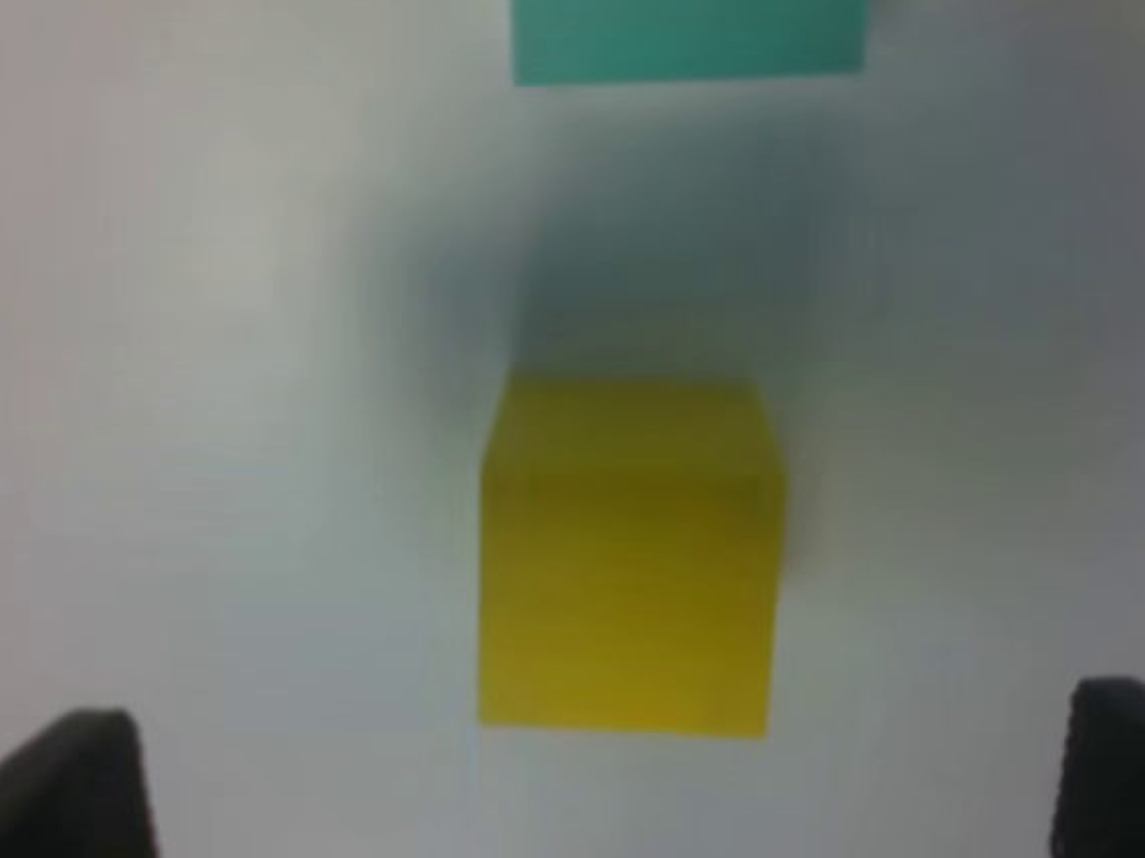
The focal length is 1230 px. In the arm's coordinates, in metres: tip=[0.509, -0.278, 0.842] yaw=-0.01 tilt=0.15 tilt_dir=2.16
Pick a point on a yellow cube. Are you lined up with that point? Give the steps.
Yellow cube: pixel (631, 554)
Going straight down, the gripper lands at: (588, 579)
Gap right in the picture ≈ 0.005 m
Gap up in the picture ≈ 0.004 m
Picture right, in the arm's axes = (cos(yaw), sin(yaw)) = (cos(-0.01), sin(-0.01)) = (1.000, -0.010)
Picture up, in the arm's axes = (-sin(yaw), cos(yaw)) = (0.010, 1.000)
Move = gap right × picture right + gap up × picture up = 0.005 × (1.000, -0.010) + 0.004 × (0.010, 1.000) = (0.005, 0.004) m
New position = tip + move = (0.509, -0.278) + (0.005, 0.004) = (0.514, -0.274) m
Length of the move = √(0.005² + 0.004²) = 0.006 m
Lined up (within 0.02 m)? 0.006 < 0.02, so yes
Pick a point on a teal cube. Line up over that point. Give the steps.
Teal cube: pixel (689, 15)
Going straight down, the gripper lands at: (588, 579)
Gap right in the picture ≈ 0.009 m
Gap up in the picture ≈ 0.070 m
Picture right, in the arm's axes = (cos(yaw), sin(yaw)) = (cos(-0.01), sin(-0.01)) = (1.000, -0.010)
Picture up, in the arm's axes = (-sin(yaw), cos(yaw)) = (0.010, 1.000)
Move = gap right × picture right + gap up × picture up = 0.009 × (1.000, -0.010) + 0.070 × (0.010, 1.000) = (0.010, 0.070) m
New position = tip + move = (0.509, -0.278) + (0.010, 0.070) = (0.519, -0.208) m
Length of the move = √(0.010² + 0.070²) = 0.071 m
Lined up already (within 0.02 m)? 0.071 ≥ 0.02, so no
